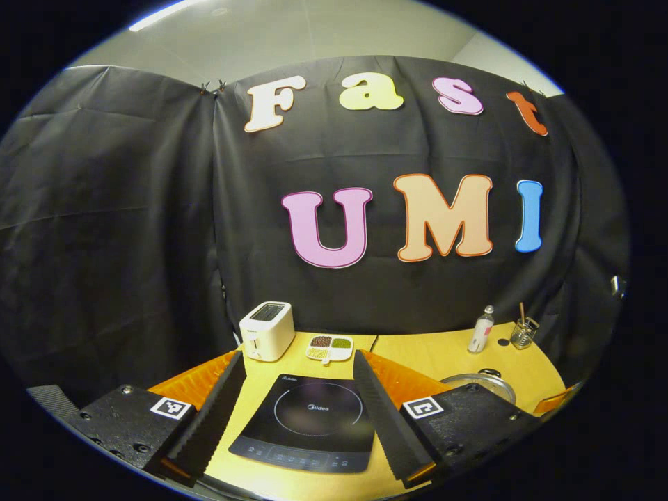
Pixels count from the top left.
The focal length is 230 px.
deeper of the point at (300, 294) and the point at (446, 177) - the point at (300, 294)
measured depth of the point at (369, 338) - 29.8 in
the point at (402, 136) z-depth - 24.2 in
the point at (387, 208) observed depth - 26.5 in
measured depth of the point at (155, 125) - 19.1 in
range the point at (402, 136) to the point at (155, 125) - 34.5 in
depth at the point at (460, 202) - 24.0 in
